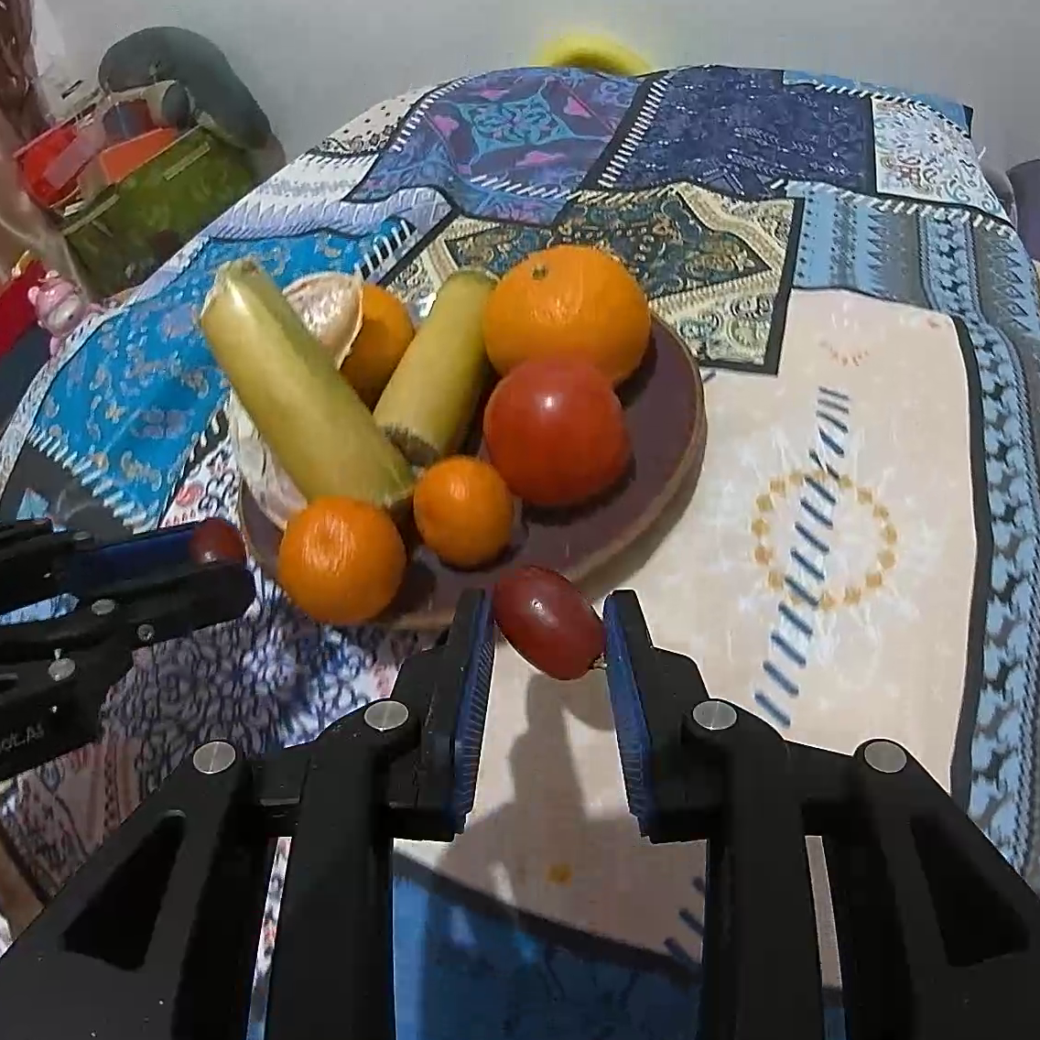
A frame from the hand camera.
In three-dimensional space, how far apart are the red tomato @ [556, 433] and the dark brown plate @ [662, 400]? (Unit: centimetres) -> About 6.0 cm.
distance camera the patchwork cloth @ [906, 524]
(Unit: centimetres) -> About 17.1 cm.
Is the red tomato @ [556, 433]'s width under 7.9 cm? (Y/N) -> Y.
